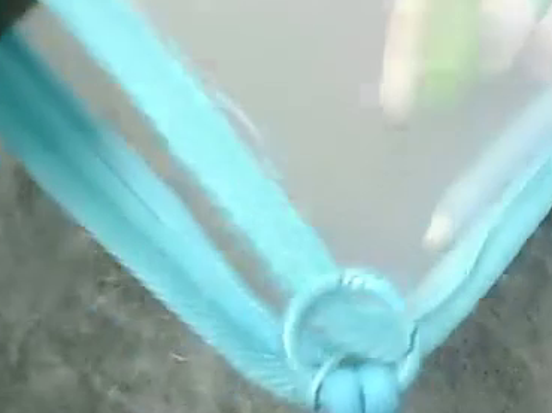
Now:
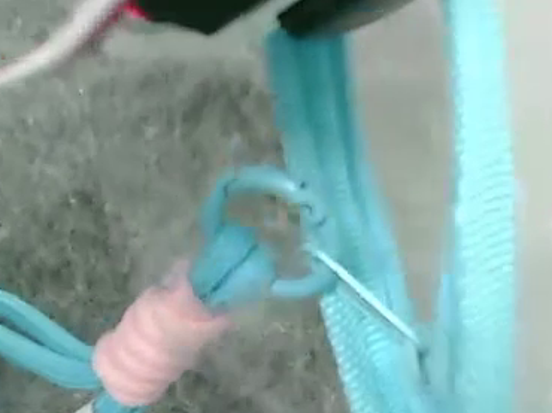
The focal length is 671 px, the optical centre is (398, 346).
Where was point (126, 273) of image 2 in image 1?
[19, 360]
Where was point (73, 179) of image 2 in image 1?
out of view
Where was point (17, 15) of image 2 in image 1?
out of view
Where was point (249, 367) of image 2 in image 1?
[164, 402]
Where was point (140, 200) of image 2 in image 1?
[9, 290]
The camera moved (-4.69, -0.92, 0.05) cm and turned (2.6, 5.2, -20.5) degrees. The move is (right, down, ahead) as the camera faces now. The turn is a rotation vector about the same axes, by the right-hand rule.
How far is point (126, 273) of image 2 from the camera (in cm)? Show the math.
Same point in image 1: (19, 360)
Lens distortion: small
Without the rotation = (19, 360) rotated by (-2.6, -5.2, 20.5) degrees = (-48, 239)
Parallax in x = -48 - 126 = -174 px
Pixels from centre = -48 - 398 = -446 px
Depth = (focal length · move right - pixels from centre · move ahead) / parallax = (671 · (-4.69) - (-446) · 0.05) / (-174) = (-3146.99 - (-22.3)) / (-174) = -3124.69 / (-174) = 18.0 cm
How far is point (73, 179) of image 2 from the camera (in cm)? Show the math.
Same point in image 1: out of view, so can't triangulate
Depth by eye ≈ 17.9 cm
